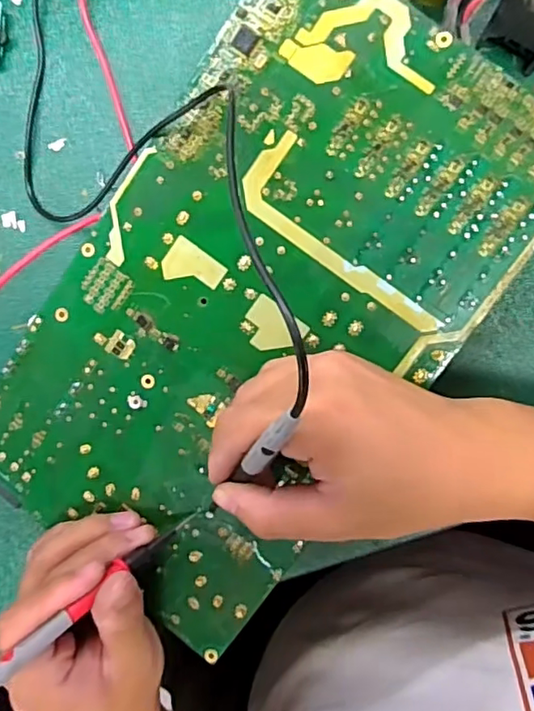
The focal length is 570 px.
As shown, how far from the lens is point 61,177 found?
0.357m

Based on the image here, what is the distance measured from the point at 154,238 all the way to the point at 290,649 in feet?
1.023

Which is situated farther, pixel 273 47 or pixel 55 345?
pixel 55 345

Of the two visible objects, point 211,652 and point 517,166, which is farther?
point 211,652

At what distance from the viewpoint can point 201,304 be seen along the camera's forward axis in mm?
309

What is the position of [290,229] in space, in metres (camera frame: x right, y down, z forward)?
(0.013, -0.067, 0.298)

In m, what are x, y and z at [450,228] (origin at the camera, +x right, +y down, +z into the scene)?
(0.093, -0.065, 0.285)

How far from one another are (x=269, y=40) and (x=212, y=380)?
0.591ft

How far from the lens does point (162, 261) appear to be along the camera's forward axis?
31.0cm

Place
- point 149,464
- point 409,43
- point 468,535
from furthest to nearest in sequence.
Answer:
point 468,535 > point 149,464 > point 409,43

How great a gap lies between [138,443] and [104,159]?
0.177m

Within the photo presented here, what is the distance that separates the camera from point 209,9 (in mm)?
347

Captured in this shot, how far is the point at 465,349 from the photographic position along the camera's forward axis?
34.3cm

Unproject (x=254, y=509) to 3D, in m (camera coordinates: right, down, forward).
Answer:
(-0.005, 0.067, 0.251)

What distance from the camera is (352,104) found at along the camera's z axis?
0.285m

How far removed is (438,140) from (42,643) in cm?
30.2

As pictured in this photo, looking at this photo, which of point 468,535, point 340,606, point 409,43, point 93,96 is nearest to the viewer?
point 409,43

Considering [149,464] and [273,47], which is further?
[149,464]

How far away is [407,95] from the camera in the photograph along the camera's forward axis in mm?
281

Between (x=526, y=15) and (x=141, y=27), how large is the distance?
22.4 cm

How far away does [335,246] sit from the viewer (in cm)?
29.6

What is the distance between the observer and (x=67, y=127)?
357mm

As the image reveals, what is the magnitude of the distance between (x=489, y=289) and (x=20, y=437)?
27.1 centimetres
